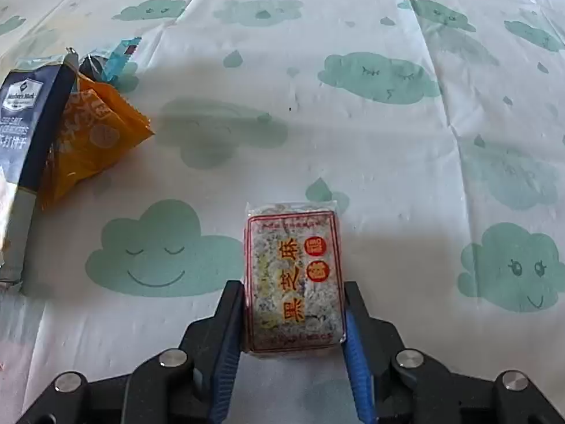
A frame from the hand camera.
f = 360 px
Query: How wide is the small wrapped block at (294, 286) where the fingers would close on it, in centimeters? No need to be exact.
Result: Roughly 3 cm
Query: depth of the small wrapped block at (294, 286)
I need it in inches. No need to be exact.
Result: Roughly 4 in
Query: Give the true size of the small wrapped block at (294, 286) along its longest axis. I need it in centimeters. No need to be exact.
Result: Roughly 5 cm
